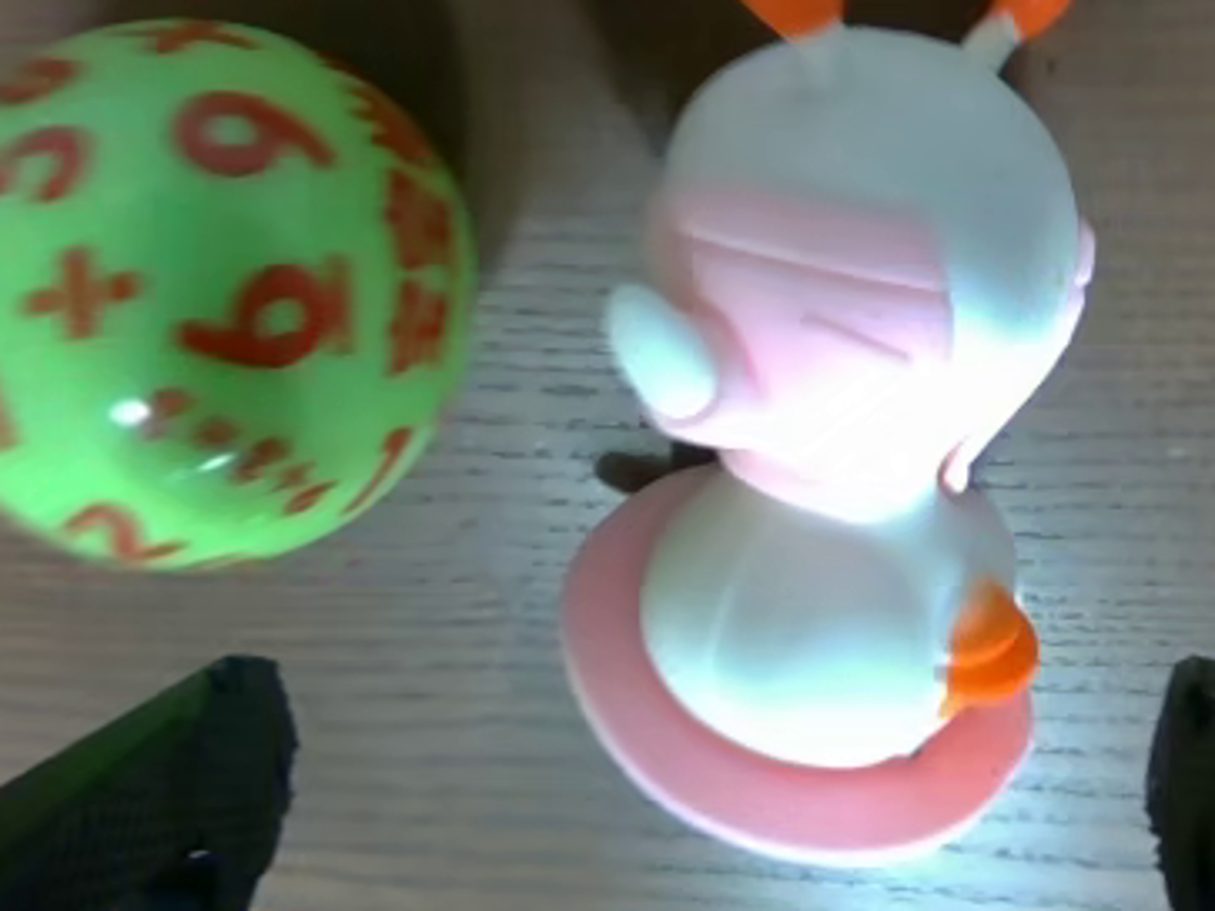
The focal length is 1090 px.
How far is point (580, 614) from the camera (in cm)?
15.3
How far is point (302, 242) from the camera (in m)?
0.110
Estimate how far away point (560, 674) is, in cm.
18.9
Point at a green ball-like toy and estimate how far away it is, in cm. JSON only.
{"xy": [169, 293], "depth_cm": 10.4}
